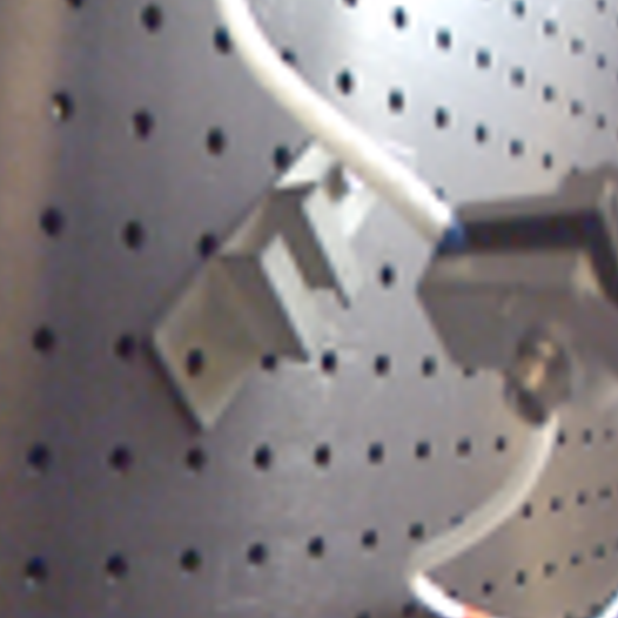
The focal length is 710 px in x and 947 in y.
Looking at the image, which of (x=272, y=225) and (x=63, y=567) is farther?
(x=272, y=225)

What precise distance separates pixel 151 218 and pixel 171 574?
0.082 metres

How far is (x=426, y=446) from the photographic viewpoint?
27.7cm

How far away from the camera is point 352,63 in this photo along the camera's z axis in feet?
0.808

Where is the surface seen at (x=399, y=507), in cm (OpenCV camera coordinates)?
(3.5, 5.7, 26.7)

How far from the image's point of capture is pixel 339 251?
0.690 feet

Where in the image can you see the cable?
(298, 90)

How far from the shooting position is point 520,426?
311 millimetres

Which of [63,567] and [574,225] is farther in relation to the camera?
[63,567]

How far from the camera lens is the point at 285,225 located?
217 mm

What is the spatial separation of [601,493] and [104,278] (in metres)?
0.292

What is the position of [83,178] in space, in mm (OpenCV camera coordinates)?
(-63, -27, 190)

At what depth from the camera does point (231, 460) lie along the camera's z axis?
222 mm

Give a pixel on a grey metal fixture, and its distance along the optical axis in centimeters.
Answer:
(272,292), 19.7 centimeters

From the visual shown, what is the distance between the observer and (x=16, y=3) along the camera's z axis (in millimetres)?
176

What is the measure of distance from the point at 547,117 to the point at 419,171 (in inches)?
3.61

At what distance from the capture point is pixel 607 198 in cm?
10.8

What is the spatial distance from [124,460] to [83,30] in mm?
95

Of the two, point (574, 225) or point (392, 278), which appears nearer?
point (574, 225)
